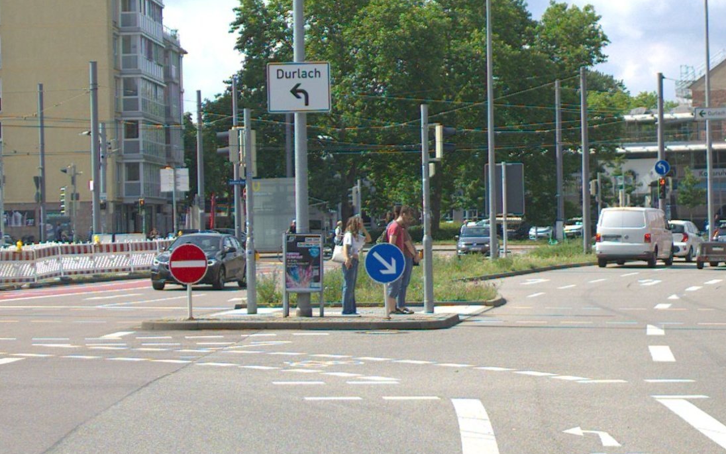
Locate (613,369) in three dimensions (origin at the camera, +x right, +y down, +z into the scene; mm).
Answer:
(2663, 1507, 24160)

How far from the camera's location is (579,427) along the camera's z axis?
17.6 metres

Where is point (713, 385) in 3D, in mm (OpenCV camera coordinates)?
(3396, 1524, 22012)

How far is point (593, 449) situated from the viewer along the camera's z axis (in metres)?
16.0

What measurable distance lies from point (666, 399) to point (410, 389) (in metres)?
2.44

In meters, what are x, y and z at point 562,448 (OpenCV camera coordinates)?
(1.40, 1.55, 16.00)

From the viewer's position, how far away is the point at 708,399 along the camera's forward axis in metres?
20.3

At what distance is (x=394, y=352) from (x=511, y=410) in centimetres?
796

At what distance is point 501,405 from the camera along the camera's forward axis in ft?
64.0

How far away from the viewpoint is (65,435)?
16.6 m

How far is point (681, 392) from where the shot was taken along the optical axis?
21.1 meters

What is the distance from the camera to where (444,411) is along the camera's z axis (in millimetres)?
18800

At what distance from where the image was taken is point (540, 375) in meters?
23.1

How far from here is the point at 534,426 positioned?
1760 centimetres

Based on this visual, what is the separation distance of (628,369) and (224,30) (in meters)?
12.1
